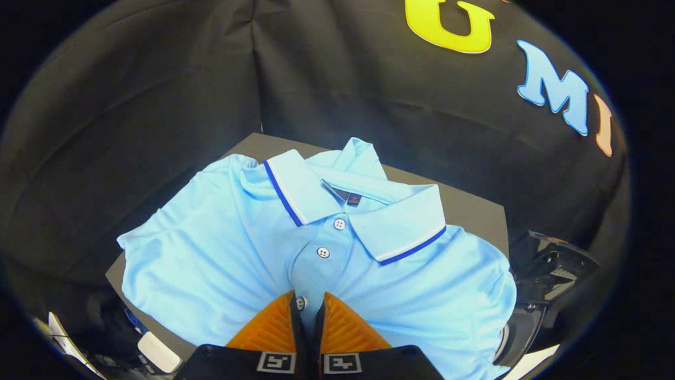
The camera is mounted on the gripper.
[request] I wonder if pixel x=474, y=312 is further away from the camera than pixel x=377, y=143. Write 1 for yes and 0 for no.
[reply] 0
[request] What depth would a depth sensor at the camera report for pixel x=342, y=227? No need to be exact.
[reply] 20 cm
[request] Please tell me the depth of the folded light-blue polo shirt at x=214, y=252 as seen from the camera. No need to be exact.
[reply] 17 cm
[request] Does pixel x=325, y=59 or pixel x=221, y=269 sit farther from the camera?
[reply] Pixel x=325, y=59
